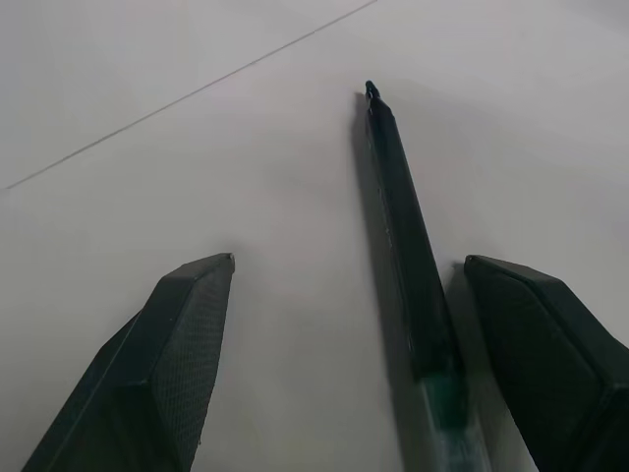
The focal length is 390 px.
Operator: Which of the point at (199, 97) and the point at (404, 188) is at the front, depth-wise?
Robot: The point at (404, 188) is closer to the camera.
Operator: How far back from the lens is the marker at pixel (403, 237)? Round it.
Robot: It's roughly 9 centimeters from the lens.
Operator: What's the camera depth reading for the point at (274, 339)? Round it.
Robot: It's 9 centimeters away.
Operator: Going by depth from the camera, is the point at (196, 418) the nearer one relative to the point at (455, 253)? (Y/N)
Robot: Y
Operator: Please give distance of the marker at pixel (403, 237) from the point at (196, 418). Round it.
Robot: I get 6 centimeters.
